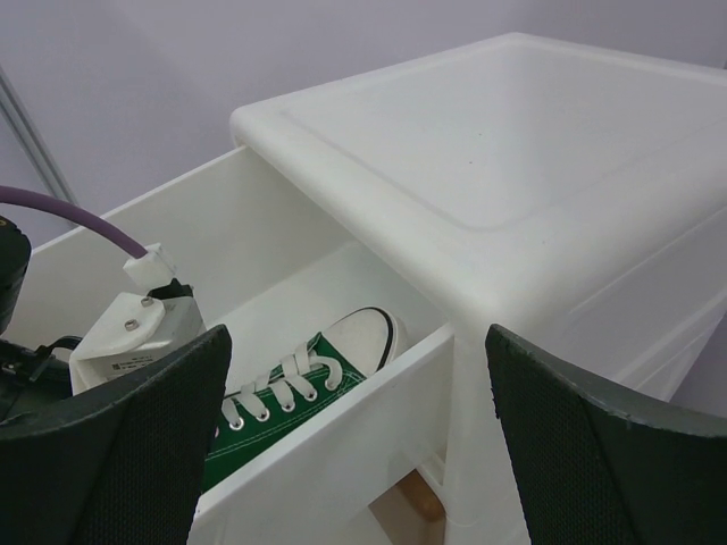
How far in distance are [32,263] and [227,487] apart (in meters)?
0.29

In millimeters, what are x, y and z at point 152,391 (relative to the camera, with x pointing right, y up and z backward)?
(-45, -25, -95)

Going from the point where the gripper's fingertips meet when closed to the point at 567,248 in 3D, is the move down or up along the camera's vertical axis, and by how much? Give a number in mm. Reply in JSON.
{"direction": "up", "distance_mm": 33}

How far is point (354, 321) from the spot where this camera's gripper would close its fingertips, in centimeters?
22.7

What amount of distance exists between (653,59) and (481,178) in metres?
0.27

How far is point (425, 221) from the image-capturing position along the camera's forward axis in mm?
243

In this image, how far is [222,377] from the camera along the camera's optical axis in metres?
0.14

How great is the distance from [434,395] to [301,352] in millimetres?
129

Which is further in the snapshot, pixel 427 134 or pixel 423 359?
pixel 427 134

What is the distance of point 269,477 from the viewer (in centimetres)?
19.7

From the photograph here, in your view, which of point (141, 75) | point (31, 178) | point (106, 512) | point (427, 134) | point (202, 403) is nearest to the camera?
point (106, 512)

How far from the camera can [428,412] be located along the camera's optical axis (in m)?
0.26

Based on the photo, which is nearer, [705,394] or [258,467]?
[258,467]

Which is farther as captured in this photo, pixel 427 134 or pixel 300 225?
pixel 300 225

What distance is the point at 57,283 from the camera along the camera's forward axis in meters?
0.38

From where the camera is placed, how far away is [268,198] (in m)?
0.45

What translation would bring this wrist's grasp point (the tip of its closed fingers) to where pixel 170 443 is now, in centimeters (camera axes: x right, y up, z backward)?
(-4.3, -1.9, 4.6)

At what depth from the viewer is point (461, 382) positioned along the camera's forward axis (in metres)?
0.23

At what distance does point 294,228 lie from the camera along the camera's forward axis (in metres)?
0.48

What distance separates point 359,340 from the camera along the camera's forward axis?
358 millimetres

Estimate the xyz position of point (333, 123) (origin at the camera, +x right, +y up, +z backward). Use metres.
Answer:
(-0.023, 0.123, -0.362)

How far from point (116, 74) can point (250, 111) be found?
1.795 feet

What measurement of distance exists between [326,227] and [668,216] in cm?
34.1

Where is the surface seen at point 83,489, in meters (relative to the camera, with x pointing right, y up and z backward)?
(-0.045, -0.035, -0.072)

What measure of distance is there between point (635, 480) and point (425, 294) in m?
0.16

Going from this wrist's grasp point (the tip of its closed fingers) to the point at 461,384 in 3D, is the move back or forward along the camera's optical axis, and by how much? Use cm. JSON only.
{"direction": "forward", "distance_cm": 8.0}

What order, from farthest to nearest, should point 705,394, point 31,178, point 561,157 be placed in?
point 31,178, point 705,394, point 561,157
